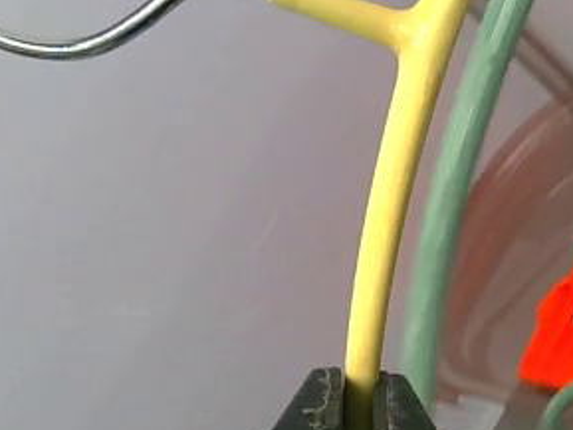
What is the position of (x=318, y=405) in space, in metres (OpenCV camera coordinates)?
(0.005, 0.030, 0.119)

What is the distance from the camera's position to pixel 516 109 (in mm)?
823

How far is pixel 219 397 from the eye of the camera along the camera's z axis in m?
0.753

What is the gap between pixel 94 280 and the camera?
0.707 m

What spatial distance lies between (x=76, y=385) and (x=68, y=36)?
30.1 centimetres

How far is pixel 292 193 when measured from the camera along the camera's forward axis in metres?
0.757

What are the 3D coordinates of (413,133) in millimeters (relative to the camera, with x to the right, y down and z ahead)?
(20, -13, 122)

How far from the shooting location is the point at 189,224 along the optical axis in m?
0.728

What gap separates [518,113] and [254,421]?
16.74 inches

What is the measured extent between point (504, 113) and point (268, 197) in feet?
0.896

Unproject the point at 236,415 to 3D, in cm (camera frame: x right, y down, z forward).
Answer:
(-4.8, 19.8, 76.1)

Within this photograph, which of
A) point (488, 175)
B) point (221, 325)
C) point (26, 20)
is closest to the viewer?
point (26, 20)

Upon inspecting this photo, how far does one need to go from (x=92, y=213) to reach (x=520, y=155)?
434mm

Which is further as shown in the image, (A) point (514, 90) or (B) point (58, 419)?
(A) point (514, 90)

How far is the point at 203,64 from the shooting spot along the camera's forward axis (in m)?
0.718

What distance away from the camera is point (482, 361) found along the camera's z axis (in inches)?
30.14

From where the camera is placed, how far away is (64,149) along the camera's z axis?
0.688 m

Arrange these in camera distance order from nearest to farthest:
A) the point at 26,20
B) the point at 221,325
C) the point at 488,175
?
1. the point at 26,20
2. the point at 221,325
3. the point at 488,175

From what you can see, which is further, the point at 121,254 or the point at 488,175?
the point at 488,175

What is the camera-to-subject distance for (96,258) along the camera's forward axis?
0.705m

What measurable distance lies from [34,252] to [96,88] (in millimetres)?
149

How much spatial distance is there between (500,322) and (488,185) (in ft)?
0.476

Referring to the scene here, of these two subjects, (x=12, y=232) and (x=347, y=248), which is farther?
(x=347, y=248)
